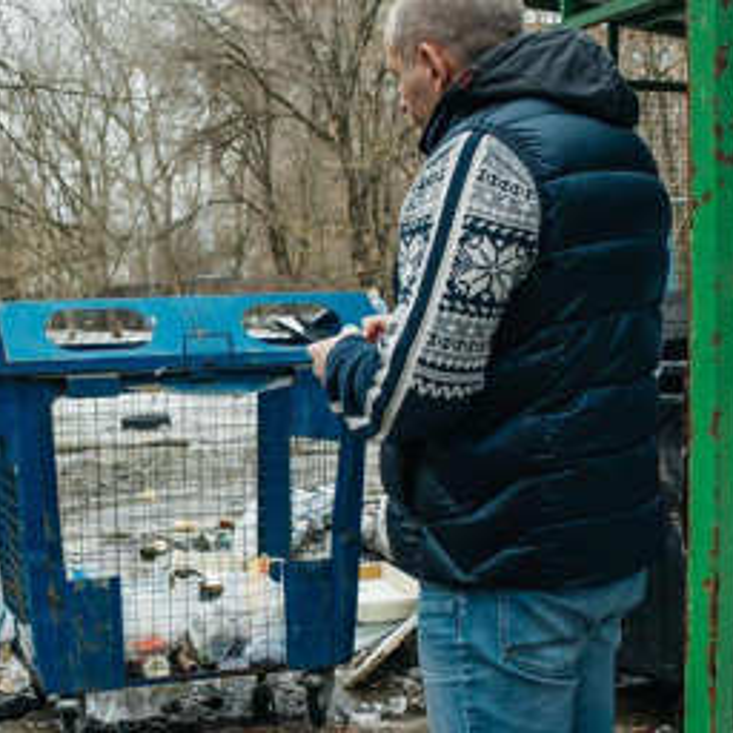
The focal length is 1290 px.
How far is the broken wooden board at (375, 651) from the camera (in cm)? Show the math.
Opposite edges: (341, 687), (417, 615)
True size ≈ 37.6 cm
Size in pixels = √((417 − 341)² + (687 − 615)²) = 105 px
Distance = focal length × true size / size in pixels = 1290 × 37.6 / 105 = 461.9 cm
